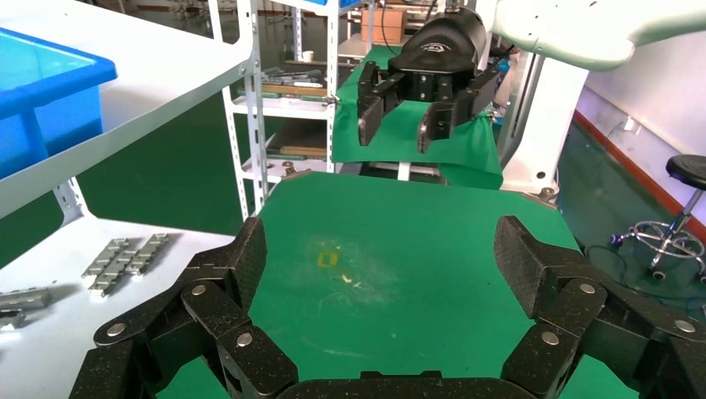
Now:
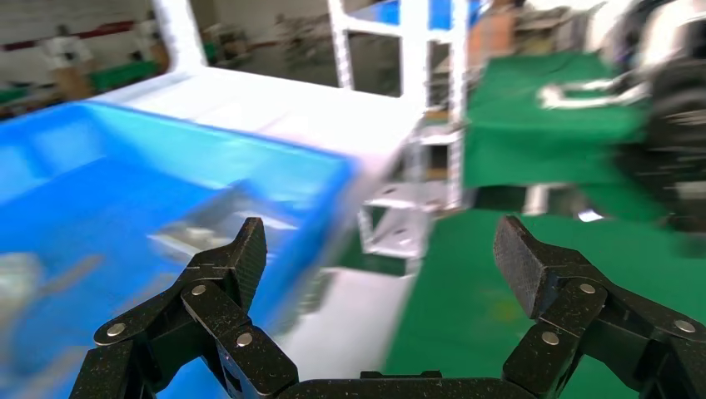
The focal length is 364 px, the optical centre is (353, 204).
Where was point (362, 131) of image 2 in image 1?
[176, 69]
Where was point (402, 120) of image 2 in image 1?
[221, 63]
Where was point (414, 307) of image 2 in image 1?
hidden
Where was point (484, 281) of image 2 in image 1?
[312, 232]
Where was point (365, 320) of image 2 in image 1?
hidden
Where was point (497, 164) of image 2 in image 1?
[365, 141]
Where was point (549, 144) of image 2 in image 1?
[409, 123]
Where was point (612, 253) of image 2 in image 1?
[430, 208]
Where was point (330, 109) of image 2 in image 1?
[147, 45]
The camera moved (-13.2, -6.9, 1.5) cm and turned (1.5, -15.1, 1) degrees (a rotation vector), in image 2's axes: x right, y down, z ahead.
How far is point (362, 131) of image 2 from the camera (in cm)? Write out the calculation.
In image 1: (176, 69)
Lens distortion: small
Without the rotation = (176, 69) rotated by (-1.5, 15.1, -1) degrees = (282, 93)
Disparity in x = 282 - 362 = -80 px
Pixels from centre = 282 - 353 = -71 px
Depth = (focal length × move right - pixels from centre × move ahead) / disparity = (364 × (-13.2) - (-71) × 1.5) / (-80) = (-4804.8 - (-106.5)) / (-80) = -4698.3 / (-80) = 58.7 cm
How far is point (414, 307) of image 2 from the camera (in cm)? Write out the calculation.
In image 1: hidden, so can't triangulate
Estimated depth ≈ 61.1 cm
